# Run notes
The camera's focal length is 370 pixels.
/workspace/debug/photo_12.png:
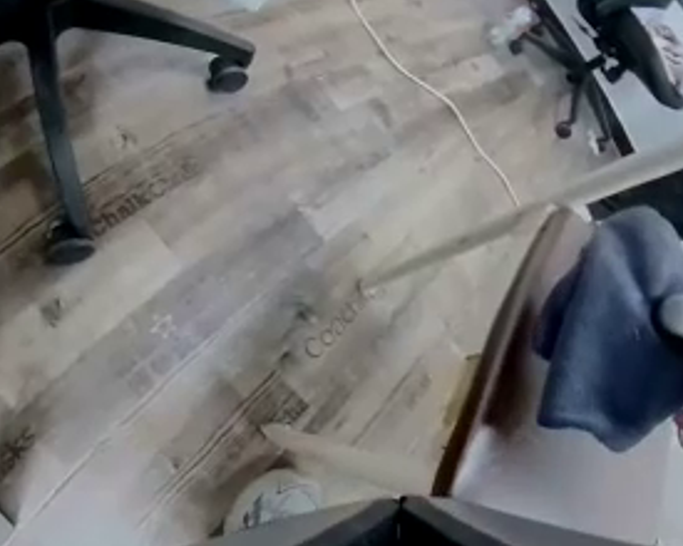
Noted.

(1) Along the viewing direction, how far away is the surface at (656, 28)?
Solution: 104.4 cm.
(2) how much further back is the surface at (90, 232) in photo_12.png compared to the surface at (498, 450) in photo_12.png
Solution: 24.5 cm.
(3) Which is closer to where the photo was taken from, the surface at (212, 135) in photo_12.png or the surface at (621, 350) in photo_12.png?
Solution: The surface at (621, 350) in photo_12.png.
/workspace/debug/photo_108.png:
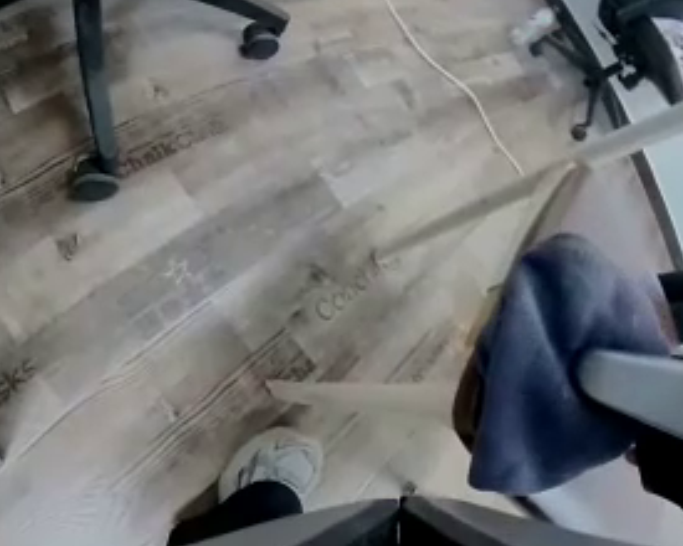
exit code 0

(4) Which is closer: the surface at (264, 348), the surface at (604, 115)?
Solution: The surface at (264, 348).
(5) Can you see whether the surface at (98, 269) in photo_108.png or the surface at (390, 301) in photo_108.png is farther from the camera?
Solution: The surface at (390, 301) in photo_108.png.
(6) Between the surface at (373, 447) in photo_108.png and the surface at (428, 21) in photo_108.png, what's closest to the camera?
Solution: The surface at (373, 447) in photo_108.png.
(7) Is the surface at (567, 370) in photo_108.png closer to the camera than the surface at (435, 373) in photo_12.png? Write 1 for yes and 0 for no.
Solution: 1
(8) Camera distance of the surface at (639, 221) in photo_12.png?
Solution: 19.2 cm.
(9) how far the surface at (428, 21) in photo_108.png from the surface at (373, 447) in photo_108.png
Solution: 112.2 cm.
